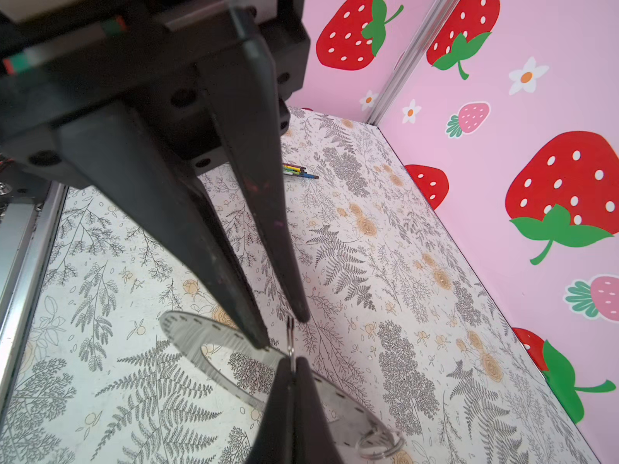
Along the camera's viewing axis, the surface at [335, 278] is 41.1 centimetres out.
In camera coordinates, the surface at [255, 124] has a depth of 7.1 centimetres.
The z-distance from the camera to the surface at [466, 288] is 53.6 centimetres.
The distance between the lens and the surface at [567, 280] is 48.4 centimetres.
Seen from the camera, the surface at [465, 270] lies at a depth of 57.2 centimetres.
